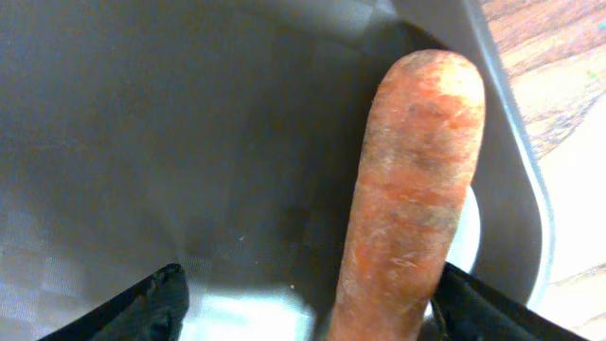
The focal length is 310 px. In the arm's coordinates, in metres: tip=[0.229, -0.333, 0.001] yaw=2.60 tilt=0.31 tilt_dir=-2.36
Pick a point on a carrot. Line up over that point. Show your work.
Carrot: at (426, 118)
Spot straight below the gripper: (301, 270)
Gap right in the image ≈ 0.024 m
Gap up in the image ≈ 0.049 m
Image right, in the arm's axes = (cos(yaw), sin(yaw)) = (cos(2.60), sin(2.60)) = (-0.857, 0.516)
Image up, in the arm's axes = (-sin(yaw), cos(yaw)) = (-0.516, -0.857)
Move = gap right × image right + gap up × image up = 0.024 × (-0.857, 0.516) + 0.049 × (-0.516, -0.857) = (-0.046, -0.030) m
New position = tip + move = (0.229, -0.333) + (-0.046, -0.030) = (0.183, -0.363) m
Distance to move = √((-0.046)² + (-0.030)²) = 0.055 m
Lined up before the move (within 0.02 m)? 0.055 ≥ 0.02, so no
